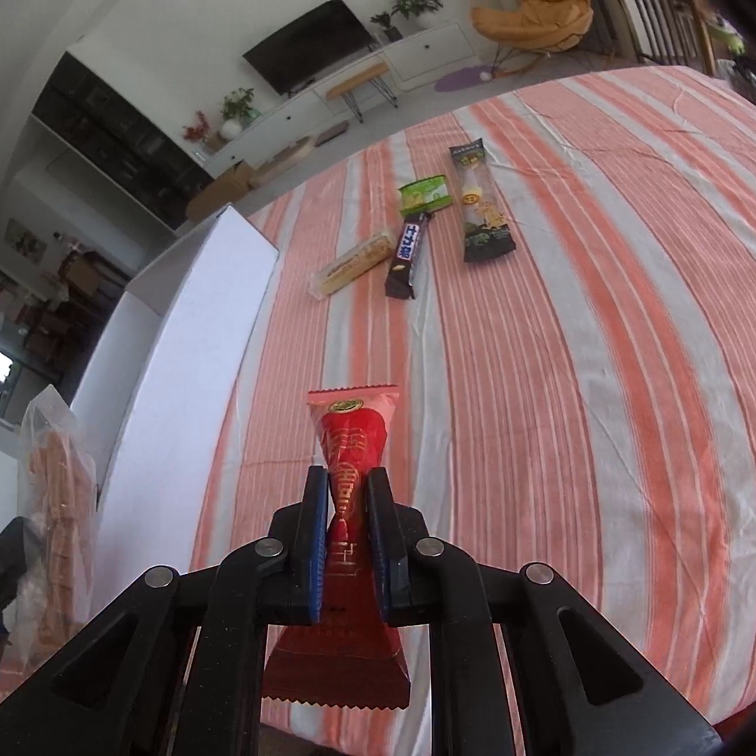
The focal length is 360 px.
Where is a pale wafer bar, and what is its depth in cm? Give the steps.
Pixel: (355, 262)
Edges: (310, 291), (395, 237)
Size in the image = sqrt((395 - 310)**2 + (291 - 237)**2) = 101 px
Actual size ~ 10.1 cm
Depth = focal length * actual size / size in the image = 360 * 10.1 / 101 = 36.0 cm
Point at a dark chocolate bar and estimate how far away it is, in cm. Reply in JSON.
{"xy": [407, 253], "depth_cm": 29.5}
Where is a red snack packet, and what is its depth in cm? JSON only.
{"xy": [349, 434], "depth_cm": 12.3}
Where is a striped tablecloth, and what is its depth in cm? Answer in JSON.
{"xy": [579, 361], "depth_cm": 18.8}
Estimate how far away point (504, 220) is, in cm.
25.6
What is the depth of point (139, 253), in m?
3.860
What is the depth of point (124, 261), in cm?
369.7
